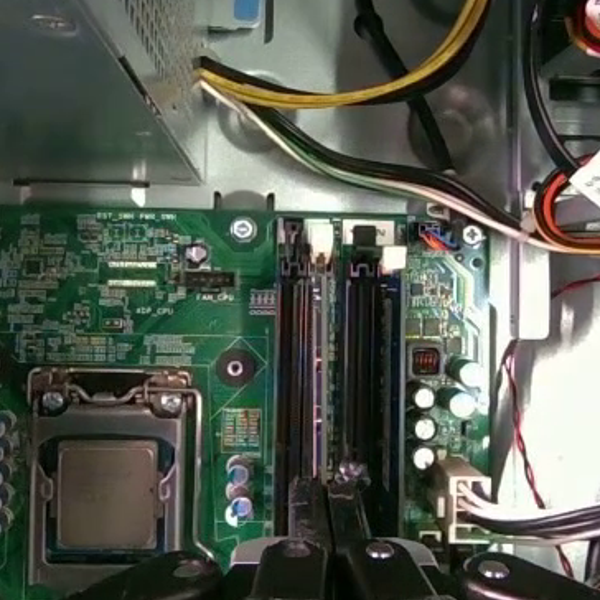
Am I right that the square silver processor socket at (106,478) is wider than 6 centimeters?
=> no
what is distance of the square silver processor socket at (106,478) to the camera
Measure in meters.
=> It's 0.196 meters away.
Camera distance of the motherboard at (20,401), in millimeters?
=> Depth: 201 millimeters.
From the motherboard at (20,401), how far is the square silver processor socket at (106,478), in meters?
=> About 0.036 meters apart.
